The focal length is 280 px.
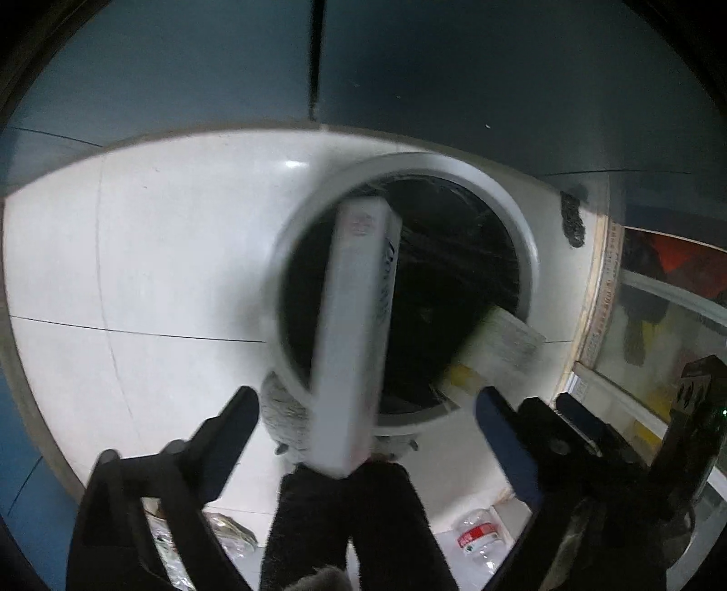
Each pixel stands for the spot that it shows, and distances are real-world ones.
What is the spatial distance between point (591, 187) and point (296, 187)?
19.08 inches

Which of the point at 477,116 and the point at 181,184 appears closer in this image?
the point at 477,116

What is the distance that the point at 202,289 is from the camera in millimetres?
429

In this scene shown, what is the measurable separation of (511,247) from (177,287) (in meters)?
0.51

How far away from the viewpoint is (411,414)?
0.28 meters

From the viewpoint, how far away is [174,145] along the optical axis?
33.8 centimetres

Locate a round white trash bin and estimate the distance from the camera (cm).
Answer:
(514, 227), 22.0 cm

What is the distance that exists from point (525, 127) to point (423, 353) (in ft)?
0.94

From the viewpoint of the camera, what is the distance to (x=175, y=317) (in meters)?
0.43

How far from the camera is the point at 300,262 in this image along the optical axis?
0.22m

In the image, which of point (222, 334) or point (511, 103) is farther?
point (222, 334)

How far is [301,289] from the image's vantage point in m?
0.24

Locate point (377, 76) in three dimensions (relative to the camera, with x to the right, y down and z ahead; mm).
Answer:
(7, -194, 174)

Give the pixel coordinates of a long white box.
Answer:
[355,328]

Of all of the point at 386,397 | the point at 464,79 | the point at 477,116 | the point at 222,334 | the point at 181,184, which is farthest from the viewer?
the point at 222,334

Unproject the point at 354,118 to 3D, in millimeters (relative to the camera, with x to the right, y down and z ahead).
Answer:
(-19, -237, 291)

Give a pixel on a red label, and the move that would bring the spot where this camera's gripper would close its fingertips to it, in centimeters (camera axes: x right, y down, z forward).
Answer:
(482, 539), offset (41.6, 81.3, 58.3)

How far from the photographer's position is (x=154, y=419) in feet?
1.57

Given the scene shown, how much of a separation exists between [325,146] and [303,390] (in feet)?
1.23

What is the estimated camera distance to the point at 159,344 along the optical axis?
0.44 metres
